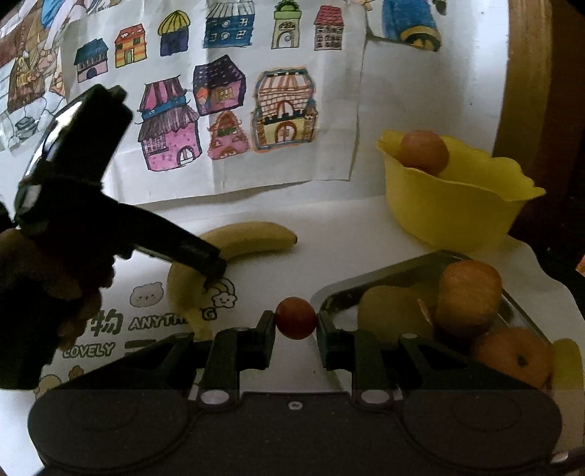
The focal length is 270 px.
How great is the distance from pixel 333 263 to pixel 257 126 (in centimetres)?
18.1

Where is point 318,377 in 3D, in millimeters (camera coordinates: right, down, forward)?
(17, 92, 186)

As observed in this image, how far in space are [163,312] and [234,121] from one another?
221 mm

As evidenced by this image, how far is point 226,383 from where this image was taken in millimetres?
62

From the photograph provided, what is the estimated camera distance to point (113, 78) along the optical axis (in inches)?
8.38

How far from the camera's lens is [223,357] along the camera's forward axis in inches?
2.92

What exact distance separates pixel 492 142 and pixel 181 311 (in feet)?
1.590

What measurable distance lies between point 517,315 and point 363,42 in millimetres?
359

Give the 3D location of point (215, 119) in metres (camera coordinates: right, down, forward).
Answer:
(-0.091, -0.152, 0.277)

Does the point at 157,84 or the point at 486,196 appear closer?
the point at 486,196

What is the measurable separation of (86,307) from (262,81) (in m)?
0.285

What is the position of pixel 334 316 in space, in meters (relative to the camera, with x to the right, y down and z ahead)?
(0.033, 0.055, 0.228)

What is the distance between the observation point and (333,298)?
9.10 inches

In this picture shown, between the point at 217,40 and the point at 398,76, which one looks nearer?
the point at 217,40

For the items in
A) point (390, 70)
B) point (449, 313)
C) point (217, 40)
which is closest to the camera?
point (449, 313)

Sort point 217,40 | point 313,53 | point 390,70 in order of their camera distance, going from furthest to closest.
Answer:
point 390,70
point 313,53
point 217,40

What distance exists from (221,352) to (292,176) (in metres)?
0.307

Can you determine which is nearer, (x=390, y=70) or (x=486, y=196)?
(x=486, y=196)

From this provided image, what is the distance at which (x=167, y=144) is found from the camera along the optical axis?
0.927 feet

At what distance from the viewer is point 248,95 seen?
0.275 meters

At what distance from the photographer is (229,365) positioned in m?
0.070

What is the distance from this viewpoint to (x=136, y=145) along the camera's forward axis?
272mm

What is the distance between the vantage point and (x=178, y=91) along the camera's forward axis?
249mm
